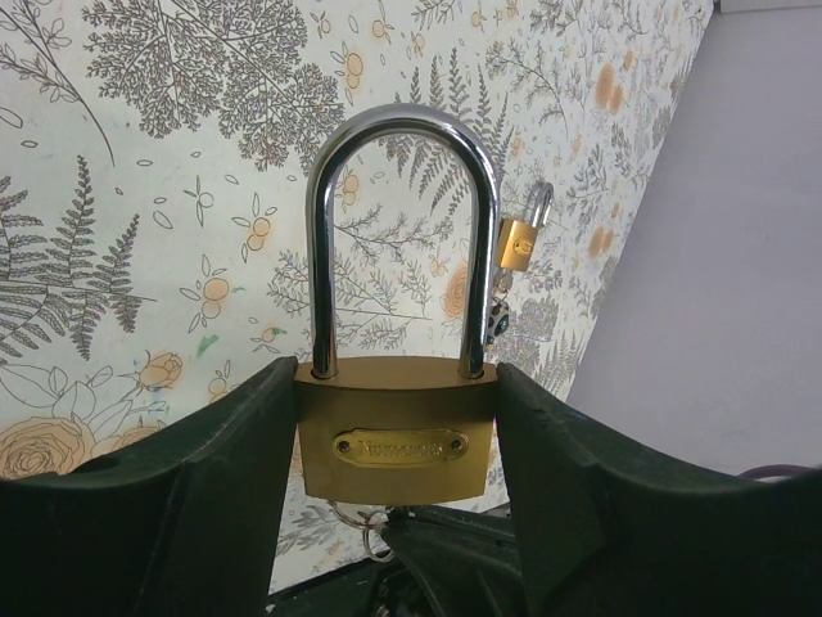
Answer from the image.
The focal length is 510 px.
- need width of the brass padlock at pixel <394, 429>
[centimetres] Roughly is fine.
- I'd put it at 5 centimetres.
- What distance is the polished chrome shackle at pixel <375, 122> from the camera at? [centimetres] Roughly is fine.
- Roughly 11 centimetres from the viewpoint.
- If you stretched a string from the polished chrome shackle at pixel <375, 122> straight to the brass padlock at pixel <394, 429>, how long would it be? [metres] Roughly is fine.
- Around 0.08 metres.
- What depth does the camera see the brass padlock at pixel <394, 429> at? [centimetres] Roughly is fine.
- It's roughly 14 centimetres from the lens.
